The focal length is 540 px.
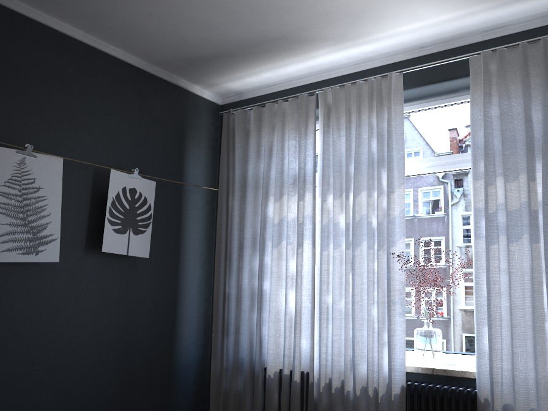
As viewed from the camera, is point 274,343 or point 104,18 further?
point 274,343

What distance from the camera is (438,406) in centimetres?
319

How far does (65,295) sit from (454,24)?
3.03 metres

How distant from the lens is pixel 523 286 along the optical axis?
118 inches

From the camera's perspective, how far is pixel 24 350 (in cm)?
325

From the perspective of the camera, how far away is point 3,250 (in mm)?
3111

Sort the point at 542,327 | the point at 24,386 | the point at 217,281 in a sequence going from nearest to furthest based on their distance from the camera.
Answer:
the point at 542,327 < the point at 24,386 < the point at 217,281

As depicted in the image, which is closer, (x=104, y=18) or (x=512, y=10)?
(x=512, y=10)

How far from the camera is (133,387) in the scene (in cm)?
386

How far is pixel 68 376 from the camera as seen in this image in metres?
3.47

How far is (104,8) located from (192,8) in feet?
1.81

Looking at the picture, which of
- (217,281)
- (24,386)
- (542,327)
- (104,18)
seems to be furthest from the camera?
(217,281)

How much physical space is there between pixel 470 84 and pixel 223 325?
250 centimetres

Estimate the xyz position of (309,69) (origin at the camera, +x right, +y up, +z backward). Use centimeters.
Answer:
(28, 105, -420)

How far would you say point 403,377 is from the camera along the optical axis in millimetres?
3338

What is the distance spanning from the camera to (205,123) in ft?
15.4

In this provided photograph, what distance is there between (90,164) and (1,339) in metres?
1.24

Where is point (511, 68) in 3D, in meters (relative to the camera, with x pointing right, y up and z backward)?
(1.43, 0.82, -3.24)

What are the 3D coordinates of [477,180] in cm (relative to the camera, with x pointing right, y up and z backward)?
(123, 15, -324)

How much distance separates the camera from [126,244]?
3.79 m

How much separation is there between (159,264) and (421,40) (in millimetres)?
2491

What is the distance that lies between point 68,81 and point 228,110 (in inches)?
52.5

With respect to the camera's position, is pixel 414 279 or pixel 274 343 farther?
pixel 274 343
